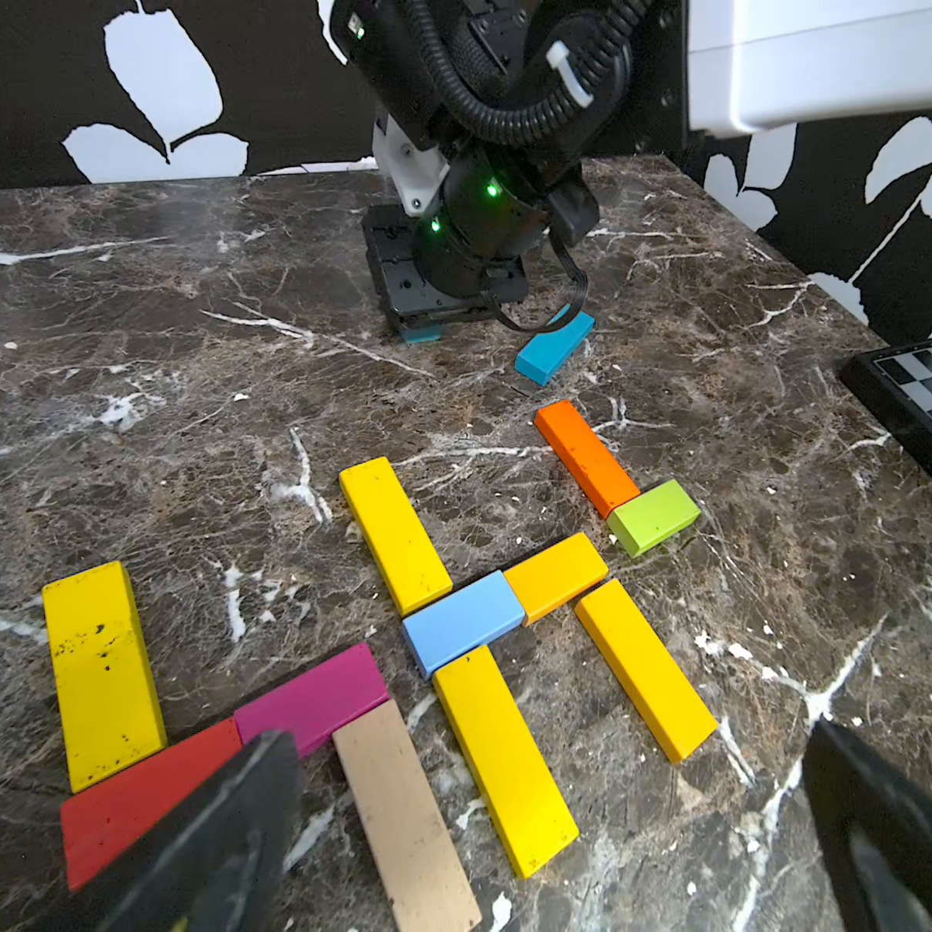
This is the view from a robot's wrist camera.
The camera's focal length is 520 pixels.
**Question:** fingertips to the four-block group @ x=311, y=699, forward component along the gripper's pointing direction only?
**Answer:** Approx. 4.0 inches.

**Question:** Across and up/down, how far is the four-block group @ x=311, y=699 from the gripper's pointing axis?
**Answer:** 4.2 inches to the left, 4.5 inches down.

